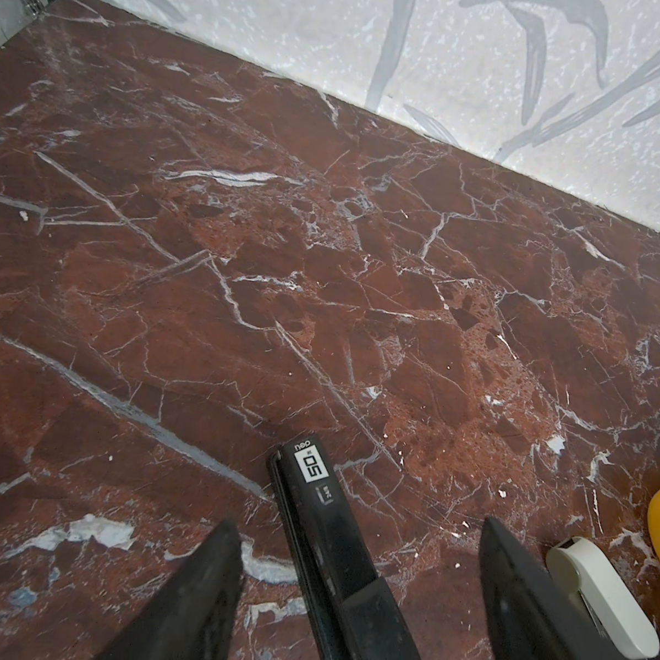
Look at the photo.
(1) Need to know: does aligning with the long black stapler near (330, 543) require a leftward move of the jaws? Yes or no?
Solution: yes
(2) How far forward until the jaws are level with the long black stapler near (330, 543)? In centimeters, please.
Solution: 6.3 cm more.
